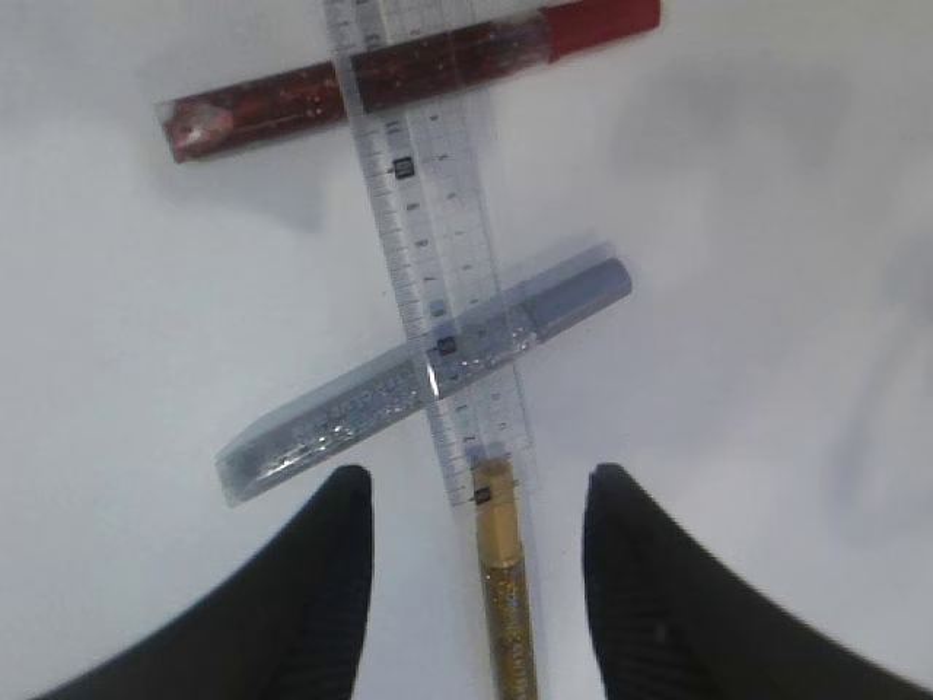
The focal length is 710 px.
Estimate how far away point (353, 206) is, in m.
0.195
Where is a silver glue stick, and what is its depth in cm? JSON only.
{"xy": [423, 379], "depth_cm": 20.6}
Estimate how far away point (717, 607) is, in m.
0.077
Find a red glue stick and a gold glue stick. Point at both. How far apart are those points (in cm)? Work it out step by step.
Red glue stick: pixel (408, 80), depth ~ 18.0 cm
Gold glue stick: pixel (503, 585), depth ~ 23.2 cm
Gap in the image plane ~ 14.8 cm
Depth gap = 23.2 - 18.0 = 5.2 cm
Total distance = sqrt(gap in the image plane**2 + depth gap**2) = sqrt(14.8**2 + 5.2**2) = 15.7 cm
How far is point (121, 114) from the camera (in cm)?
17.2
